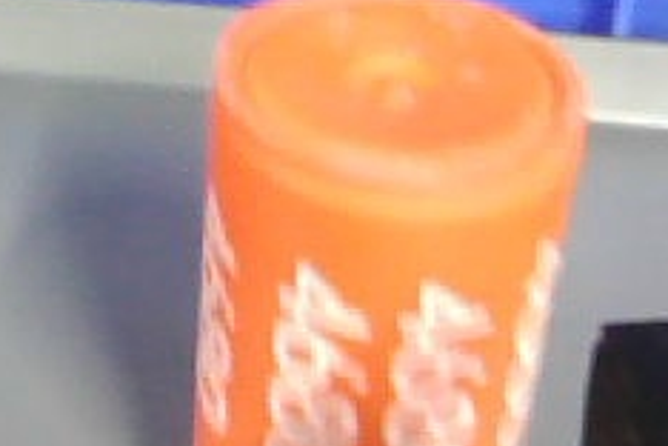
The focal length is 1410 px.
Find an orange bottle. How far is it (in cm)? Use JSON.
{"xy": [398, 124], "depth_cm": 16.7}
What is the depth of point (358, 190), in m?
0.159
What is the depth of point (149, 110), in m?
0.316
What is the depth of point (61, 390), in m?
0.241
